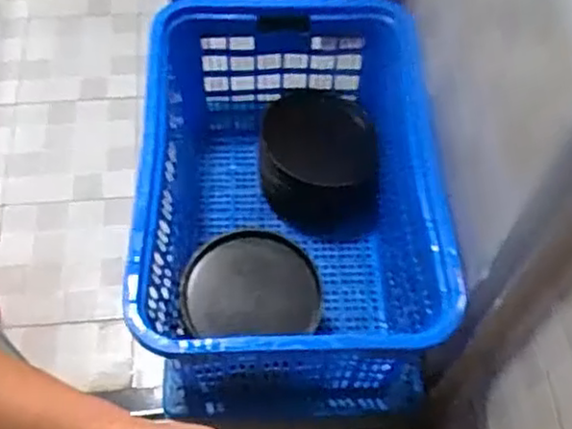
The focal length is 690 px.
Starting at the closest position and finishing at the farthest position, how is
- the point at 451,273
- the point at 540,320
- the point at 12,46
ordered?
the point at 540,320
the point at 451,273
the point at 12,46

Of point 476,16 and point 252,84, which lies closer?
point 476,16

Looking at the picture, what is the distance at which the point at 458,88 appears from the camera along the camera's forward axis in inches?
51.57

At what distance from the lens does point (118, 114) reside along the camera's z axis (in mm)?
1604

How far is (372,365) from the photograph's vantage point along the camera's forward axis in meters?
1.11

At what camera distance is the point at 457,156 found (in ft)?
4.54

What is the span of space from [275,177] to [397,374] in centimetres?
41.5

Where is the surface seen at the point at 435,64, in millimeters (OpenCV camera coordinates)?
(280, -282, 1293)

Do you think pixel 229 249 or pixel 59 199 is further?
pixel 59 199

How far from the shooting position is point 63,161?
1554 mm

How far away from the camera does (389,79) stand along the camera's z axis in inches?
52.21

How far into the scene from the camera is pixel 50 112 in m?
1.61

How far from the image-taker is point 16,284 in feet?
4.61

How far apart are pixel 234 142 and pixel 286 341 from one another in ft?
2.06

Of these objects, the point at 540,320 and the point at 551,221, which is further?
the point at 540,320

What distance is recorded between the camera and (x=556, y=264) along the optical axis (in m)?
0.74

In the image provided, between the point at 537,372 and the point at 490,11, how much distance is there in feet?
2.11

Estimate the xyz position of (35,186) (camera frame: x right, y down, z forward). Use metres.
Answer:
(-0.553, -0.063, 1.521)

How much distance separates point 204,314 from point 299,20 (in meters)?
0.54

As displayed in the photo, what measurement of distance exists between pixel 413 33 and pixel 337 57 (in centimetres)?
14.8

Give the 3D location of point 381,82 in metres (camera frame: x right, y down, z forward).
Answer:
(0.184, -0.257, 1.333)

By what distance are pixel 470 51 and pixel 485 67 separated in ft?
0.14

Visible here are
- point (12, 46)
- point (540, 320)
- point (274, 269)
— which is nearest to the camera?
point (540, 320)
